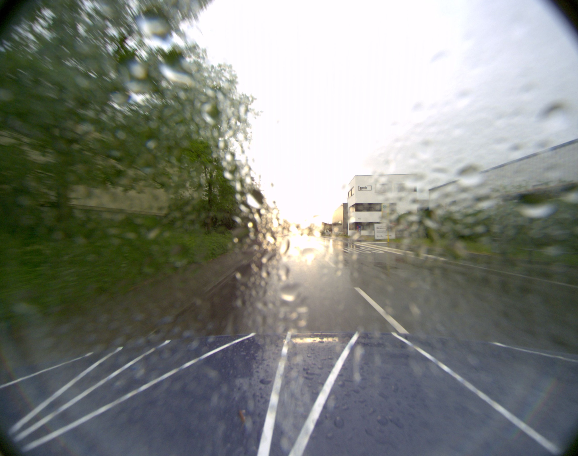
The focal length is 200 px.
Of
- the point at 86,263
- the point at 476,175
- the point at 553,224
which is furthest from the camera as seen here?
the point at 476,175

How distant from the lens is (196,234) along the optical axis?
12.9 m

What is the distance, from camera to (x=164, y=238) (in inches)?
328

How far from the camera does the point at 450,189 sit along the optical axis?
823 inches

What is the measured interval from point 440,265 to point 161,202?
16516 millimetres

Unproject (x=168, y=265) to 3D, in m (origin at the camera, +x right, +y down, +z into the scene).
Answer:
(-4.07, 1.19, 6.82)

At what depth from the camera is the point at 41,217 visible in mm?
6470

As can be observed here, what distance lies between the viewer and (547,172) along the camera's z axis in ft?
39.6

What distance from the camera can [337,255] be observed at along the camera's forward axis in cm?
1268

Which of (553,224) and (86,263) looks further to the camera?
(553,224)

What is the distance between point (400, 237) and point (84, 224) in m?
23.8

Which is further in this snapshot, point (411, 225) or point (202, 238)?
point (411, 225)

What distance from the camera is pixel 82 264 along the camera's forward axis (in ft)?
13.8

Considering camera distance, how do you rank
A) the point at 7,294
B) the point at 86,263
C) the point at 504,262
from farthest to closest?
the point at 504,262 → the point at 86,263 → the point at 7,294

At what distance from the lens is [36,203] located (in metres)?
6.66

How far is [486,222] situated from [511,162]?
20.0ft

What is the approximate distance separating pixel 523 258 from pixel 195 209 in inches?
657

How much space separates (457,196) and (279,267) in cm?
2063

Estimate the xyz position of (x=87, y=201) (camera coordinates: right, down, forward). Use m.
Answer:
(-9.26, -1.33, 9.30)

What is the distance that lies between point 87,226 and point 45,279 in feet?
15.9

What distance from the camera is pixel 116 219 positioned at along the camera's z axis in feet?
35.3

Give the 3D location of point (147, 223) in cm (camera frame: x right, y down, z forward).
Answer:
(-752, -37, 1068)

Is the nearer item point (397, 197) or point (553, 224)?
point (553, 224)
